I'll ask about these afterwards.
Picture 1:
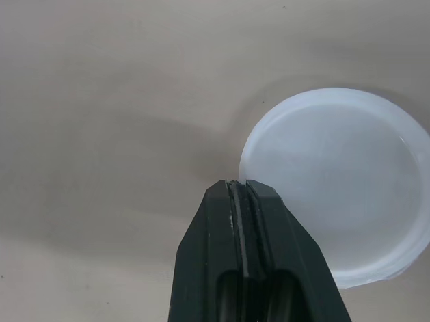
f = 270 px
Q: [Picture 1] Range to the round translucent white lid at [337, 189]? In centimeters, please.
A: about 10.1 cm
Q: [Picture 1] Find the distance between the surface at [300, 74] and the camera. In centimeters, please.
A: about 11.8 cm
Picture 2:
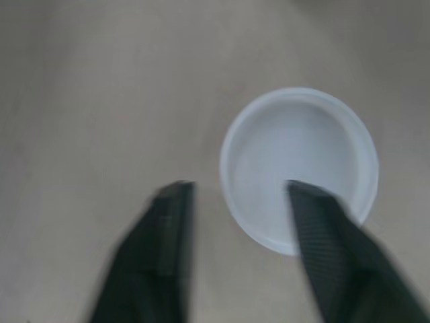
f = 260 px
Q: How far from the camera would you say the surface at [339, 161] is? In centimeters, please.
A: about 11.2 cm
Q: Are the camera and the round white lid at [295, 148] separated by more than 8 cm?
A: yes
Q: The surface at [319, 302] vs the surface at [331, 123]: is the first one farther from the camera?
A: no
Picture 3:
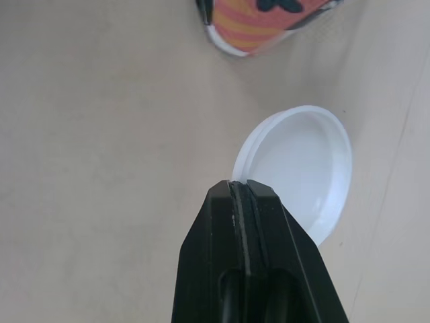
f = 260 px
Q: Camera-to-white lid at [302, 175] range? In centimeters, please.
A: about 13.8 cm
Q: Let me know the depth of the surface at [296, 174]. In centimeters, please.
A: about 13.5 cm
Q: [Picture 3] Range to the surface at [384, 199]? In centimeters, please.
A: about 28.6 cm
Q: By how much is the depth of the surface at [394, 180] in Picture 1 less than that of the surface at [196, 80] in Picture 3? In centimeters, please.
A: 8.7 cm
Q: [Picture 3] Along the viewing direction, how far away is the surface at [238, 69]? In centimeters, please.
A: about 19.3 cm
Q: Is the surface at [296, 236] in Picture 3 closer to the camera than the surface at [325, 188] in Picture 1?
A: yes
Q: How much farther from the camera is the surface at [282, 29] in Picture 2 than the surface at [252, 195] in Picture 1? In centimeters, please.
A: 4.6 cm
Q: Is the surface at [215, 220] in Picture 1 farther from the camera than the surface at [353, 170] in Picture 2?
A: no
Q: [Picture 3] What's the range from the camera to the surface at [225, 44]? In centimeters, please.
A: about 17.4 cm
